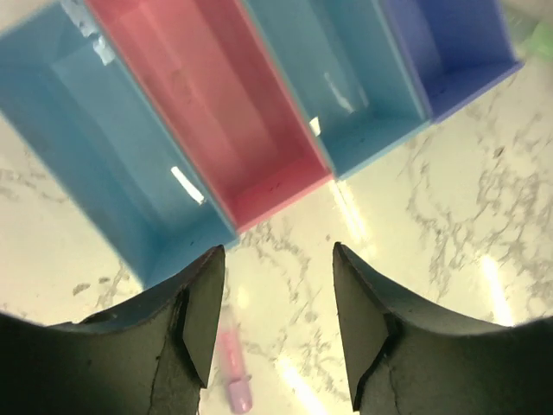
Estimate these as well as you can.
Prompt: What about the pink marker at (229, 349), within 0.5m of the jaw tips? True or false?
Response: True

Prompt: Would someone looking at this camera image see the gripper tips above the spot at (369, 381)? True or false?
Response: True

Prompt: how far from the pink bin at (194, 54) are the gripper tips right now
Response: Roughly 184mm

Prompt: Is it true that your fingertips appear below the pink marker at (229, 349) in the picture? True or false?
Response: False

